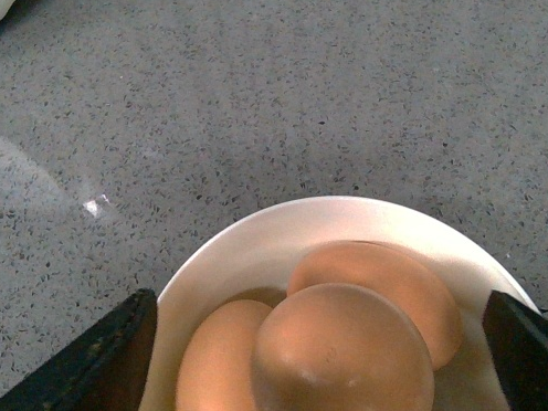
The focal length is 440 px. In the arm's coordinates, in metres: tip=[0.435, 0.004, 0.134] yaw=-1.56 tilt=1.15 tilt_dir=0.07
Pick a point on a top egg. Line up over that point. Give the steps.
Top egg: at (344, 370)
Spot straight below the gripper: (312, 304)
Offset right in the image ≈ 0.006 m
Offset up in the image ≈ -0.017 m
Image right, in the arm's axes = (cos(yaw), sin(yaw)) = (cos(-1.56), sin(-1.56)) = (0.011, -1.000)
Image up, in the arm's axes = (-sin(yaw), cos(yaw)) = (1.000, 0.011)
Move = offset right × image right + offset up × image up = 0.006 × (0.011, -1.000) + (-0.017) × (1.000, 0.011) = (-0.017, -0.006) m
New position = tip + move = (0.435, 0.004) + (-0.017, -0.006) = (0.418, -0.002) m
Distance to move = √((-0.017)² + (-0.006)²) = 0.018 m
Already lined up (within 0.02 m)? 0.018 < 0.02, so yes
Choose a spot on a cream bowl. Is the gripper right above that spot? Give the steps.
Cream bowl: at (244, 255)
Spot straight below the gripper: (312, 304)
Offset right in the image ≈ -0.023 m
Offset up in the image ≈ 0.029 m
Image right, in the arm's axes = (cos(yaw), sin(yaw)) = (cos(-1.56), sin(-1.56)) = (0.011, -1.000)
Image up, in the arm's axes = (-sin(yaw), cos(yaw)) = (1.000, 0.011)
Move = offset right × image right + offset up × image up = -0.023 × (0.011, -1.000) + 0.029 × (1.000, 0.011) = (0.029, 0.023) m
New position = tip + move = (0.435, 0.004) + (0.029, 0.023) = (0.464, 0.027) m
Distance to move = √(0.029² + 0.023²) = 0.037 m
Lined up (within 0.02 m)? 0.037 ≥ 0.02, so no
